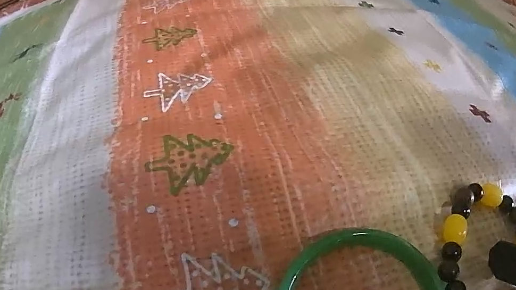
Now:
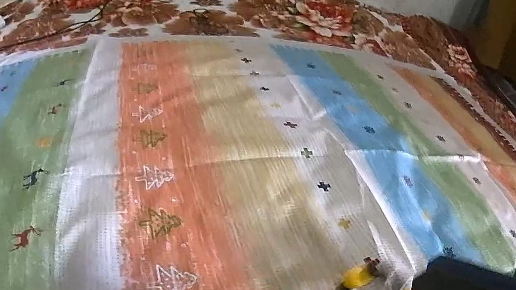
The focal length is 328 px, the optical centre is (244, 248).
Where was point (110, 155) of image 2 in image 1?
[92, 219]
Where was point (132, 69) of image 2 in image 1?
[144, 7]
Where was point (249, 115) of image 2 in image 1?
[401, 86]
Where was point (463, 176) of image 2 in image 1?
out of view
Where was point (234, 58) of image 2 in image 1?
out of view
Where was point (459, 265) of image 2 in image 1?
moved
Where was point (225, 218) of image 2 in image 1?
out of view
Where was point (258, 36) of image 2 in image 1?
out of view
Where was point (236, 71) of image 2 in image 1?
out of view
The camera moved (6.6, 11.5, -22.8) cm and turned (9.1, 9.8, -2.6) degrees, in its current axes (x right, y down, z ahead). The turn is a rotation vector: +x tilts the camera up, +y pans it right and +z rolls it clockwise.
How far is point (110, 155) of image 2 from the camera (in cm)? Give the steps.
Same point in image 1: (92, 219)
Lens distortion: too large to triangulate
Depth ~ 35.6 cm
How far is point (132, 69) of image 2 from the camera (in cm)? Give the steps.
Same point in image 1: (144, 7)
Lens distortion: too large to triangulate
Depth ~ 47.8 cm
